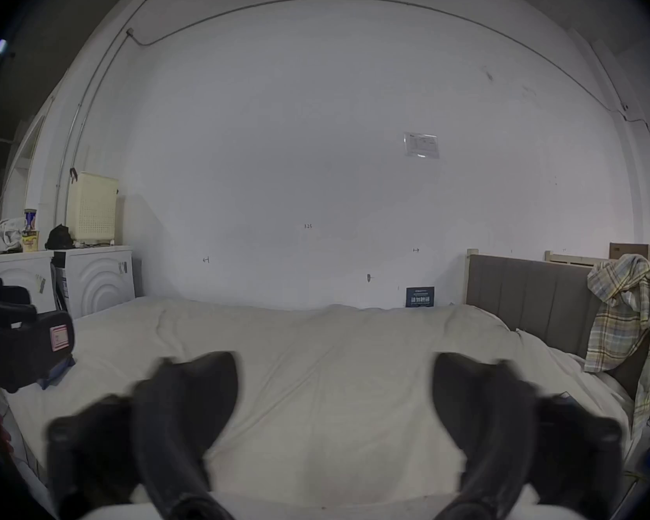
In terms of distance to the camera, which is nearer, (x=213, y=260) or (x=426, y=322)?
(x=426, y=322)

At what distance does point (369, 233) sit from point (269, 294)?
0.662 metres

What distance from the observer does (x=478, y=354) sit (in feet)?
1.814

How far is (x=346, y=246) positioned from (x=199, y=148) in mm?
1171

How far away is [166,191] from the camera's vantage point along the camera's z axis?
124.7 centimetres

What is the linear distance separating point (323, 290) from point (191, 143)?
1322 millimetres

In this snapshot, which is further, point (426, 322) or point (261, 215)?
point (261, 215)

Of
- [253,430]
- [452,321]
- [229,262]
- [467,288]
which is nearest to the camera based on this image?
[253,430]

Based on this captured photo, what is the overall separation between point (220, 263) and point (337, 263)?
2.293ft

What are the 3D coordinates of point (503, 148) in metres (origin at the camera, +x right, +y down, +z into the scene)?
(1.254, -0.779, 1.089)

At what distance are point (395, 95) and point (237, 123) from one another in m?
1.039

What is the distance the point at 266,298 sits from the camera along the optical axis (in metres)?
1.244

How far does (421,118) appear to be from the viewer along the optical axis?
3.676 ft

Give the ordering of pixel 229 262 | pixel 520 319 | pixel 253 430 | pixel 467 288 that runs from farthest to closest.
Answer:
1. pixel 229 262
2. pixel 467 288
3. pixel 520 319
4. pixel 253 430

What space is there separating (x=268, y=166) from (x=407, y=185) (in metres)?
0.808

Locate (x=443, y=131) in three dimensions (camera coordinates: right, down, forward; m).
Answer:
(0.749, -0.811, 1.118)

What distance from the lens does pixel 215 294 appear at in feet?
4.147

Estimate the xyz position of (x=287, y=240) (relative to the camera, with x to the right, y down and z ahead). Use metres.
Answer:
(-0.210, -0.107, 1.219)

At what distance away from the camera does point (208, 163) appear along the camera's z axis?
1215 millimetres

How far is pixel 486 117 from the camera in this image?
1.078 meters

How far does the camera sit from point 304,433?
1.160 feet

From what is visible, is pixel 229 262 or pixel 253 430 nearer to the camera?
pixel 253 430

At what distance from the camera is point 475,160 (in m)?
1.118
